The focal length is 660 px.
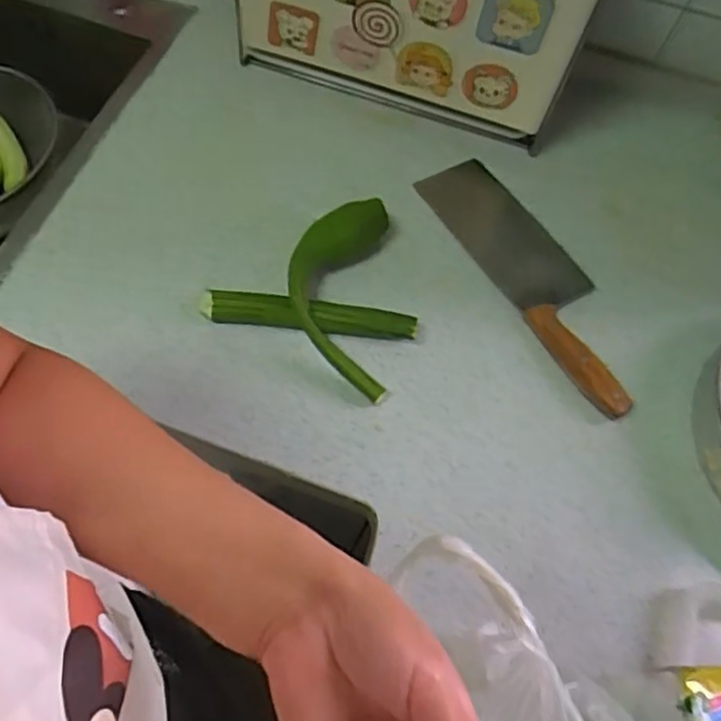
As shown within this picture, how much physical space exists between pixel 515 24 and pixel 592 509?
44.0cm

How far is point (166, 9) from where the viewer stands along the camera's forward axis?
81.0 centimetres

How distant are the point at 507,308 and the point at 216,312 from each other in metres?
0.285

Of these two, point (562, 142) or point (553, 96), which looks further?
point (562, 142)

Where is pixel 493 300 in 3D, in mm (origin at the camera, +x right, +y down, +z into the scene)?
(132, -61, 665)

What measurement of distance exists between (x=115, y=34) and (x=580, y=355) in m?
0.655

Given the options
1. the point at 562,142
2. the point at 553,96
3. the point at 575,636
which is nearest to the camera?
the point at 575,636

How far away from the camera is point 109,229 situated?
657mm

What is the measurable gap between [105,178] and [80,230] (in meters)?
0.075

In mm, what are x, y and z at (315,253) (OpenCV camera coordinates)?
(-44, -103, 625)

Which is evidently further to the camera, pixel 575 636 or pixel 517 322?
pixel 517 322

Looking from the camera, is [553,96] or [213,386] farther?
[553,96]

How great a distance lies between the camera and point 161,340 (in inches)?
23.98

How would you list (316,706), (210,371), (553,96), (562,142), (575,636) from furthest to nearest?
(562,142)
(553,96)
(210,371)
(575,636)
(316,706)

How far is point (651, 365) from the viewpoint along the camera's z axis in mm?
643

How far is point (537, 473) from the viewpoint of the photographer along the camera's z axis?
593 mm

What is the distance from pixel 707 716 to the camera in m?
0.426

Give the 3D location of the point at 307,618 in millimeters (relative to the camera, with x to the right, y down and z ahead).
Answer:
(-22, 105, 278)

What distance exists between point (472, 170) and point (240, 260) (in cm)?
28.5

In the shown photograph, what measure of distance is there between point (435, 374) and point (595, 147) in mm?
349

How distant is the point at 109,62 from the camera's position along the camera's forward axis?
76.0 centimetres

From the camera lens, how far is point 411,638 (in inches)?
10.93

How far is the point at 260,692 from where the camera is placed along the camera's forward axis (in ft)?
1.306
